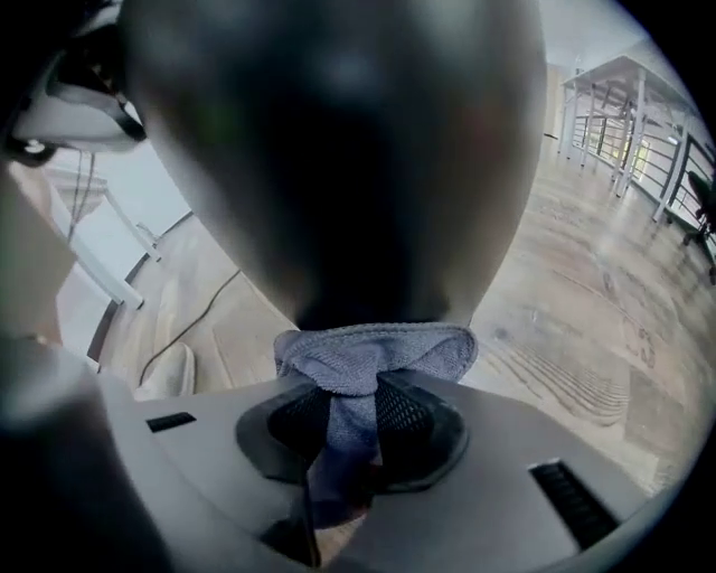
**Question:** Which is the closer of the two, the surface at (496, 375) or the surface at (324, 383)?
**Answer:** Looking at the surface at (496, 375) and the surface at (324, 383), the camera sits closer to the surface at (324, 383).

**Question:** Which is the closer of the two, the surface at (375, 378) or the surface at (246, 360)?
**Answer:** Looking at the surface at (375, 378) and the surface at (246, 360), the camera sits closer to the surface at (375, 378).

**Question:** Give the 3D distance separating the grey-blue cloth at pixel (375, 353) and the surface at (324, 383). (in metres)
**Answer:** The surface at (324, 383) lies at a distance from the grey-blue cloth at pixel (375, 353) of about 0.032m.

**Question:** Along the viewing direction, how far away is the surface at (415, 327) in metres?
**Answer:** Seen from the camera, the surface at (415, 327) lies at a depth of 0.088m.

